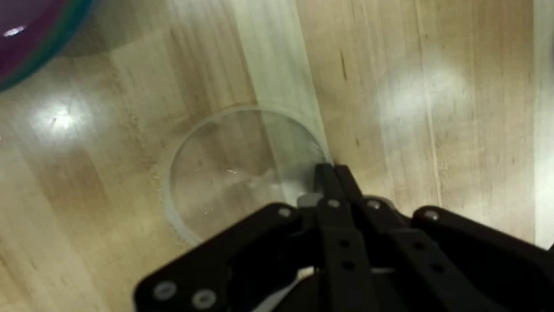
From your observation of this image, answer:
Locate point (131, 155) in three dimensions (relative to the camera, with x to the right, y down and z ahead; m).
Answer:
(-0.068, 0.000, 0.161)

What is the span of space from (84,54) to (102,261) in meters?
0.103

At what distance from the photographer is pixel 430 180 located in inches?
7.20

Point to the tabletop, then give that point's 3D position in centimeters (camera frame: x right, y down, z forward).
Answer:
(385, 136), at (5.4, -1.0, 17.2)

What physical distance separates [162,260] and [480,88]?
0.182m

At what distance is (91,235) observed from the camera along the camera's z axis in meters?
0.171

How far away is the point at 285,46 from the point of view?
0.152 m

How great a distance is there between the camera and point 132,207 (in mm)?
169

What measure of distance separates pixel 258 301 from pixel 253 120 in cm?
8.2

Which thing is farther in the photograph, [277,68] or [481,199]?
[481,199]

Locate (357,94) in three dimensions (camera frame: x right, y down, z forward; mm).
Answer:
(38, -29, 163)

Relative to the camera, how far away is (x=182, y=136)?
0.161m

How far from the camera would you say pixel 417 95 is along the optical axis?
0.166 m

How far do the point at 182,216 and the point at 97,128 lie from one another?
0.057m

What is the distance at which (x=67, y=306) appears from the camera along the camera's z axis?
18.2 centimetres

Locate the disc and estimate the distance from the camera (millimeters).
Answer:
[239, 179], 170 millimeters

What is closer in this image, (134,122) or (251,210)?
(134,122)

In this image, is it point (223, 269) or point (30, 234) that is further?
point (30, 234)

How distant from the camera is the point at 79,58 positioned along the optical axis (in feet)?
0.475
